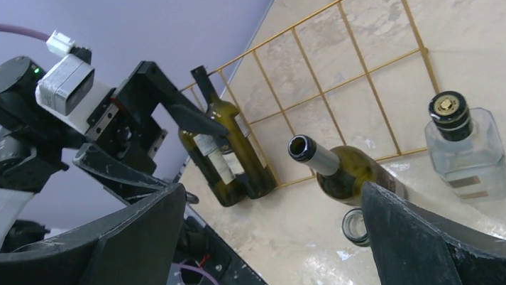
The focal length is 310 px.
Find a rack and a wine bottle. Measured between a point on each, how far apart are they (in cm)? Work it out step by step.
Rack: pixel (419, 50), depth ≈ 58.7 cm
Wine bottle: pixel (240, 148), depth ≈ 61.5 cm
Offset across the image ≈ 39.4 cm
Depth offset = 61.5 - 58.7 = 2.8 cm
Total distance = √(offset across the image² + depth offset²) = √(39.4² + 2.8²) = 39.5 cm
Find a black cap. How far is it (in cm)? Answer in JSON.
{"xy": [448, 107], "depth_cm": 25.6}
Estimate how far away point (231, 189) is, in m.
0.689
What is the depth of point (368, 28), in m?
0.677
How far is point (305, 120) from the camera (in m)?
0.703
